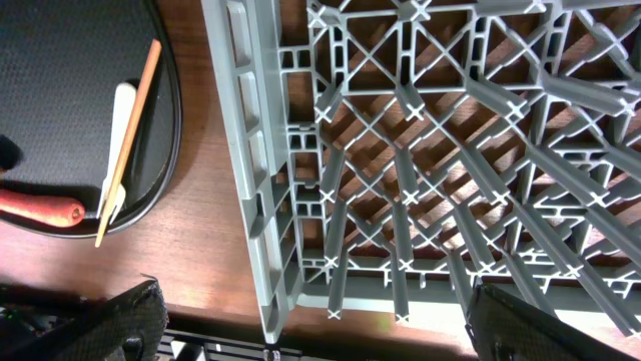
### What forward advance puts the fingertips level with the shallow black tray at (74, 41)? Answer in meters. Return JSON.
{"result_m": 0.243}

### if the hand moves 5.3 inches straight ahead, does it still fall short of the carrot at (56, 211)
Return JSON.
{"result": true}

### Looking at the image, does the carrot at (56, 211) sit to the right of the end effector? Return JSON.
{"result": false}

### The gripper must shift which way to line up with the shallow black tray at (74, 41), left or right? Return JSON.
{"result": "left"}

